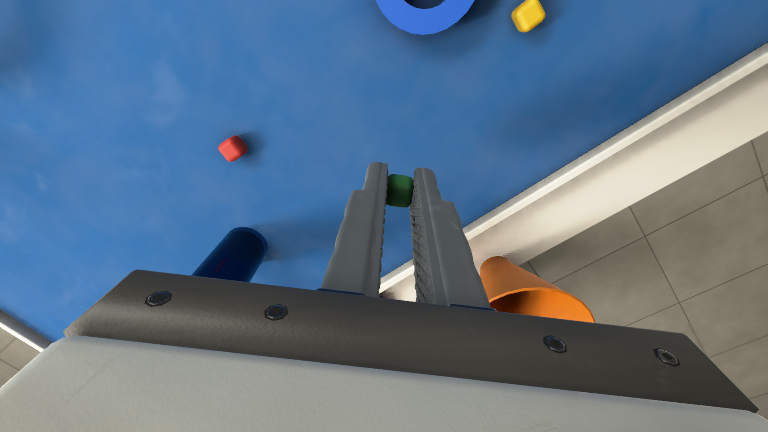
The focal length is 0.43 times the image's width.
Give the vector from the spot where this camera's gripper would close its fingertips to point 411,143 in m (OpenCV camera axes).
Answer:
(0.013, -0.039, 0.069)

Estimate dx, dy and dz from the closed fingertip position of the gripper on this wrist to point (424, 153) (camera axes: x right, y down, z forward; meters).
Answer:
(0.024, -0.031, 0.072)

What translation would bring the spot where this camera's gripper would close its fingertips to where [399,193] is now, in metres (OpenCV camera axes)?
(0.000, 0.007, -0.015)

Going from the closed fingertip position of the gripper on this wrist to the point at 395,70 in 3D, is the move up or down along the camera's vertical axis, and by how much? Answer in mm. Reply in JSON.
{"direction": "up", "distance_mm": 86}

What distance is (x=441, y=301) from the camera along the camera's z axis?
9.8cm

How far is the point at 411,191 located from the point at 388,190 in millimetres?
13

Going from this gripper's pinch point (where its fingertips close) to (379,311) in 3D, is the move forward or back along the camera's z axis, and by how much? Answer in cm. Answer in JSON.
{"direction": "back", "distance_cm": 13.2}

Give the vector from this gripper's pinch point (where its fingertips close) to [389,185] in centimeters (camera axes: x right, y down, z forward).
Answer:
(-0.6, 0.2, -1.6)

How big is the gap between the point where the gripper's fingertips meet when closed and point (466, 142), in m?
0.096

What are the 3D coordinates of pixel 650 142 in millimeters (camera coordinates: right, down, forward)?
(215, -59, 281)

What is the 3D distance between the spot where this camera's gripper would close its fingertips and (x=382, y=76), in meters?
0.096

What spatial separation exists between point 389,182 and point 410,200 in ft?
0.052

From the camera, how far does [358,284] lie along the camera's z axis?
9.9 centimetres

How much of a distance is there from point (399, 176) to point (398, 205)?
0.017m

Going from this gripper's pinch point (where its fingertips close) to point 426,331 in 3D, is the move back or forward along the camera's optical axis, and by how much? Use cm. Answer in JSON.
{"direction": "back", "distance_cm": 13.5}

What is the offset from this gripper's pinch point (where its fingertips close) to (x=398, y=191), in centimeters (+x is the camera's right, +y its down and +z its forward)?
(-0.1, 0.6, -1.6)

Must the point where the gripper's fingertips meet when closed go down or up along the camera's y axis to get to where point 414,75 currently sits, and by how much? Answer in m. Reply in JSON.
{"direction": "up", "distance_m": 0.083}

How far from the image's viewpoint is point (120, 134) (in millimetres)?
282

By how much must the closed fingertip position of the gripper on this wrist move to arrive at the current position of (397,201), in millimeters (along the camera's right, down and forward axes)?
(-1, 11, -13)

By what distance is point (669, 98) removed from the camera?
0.254m
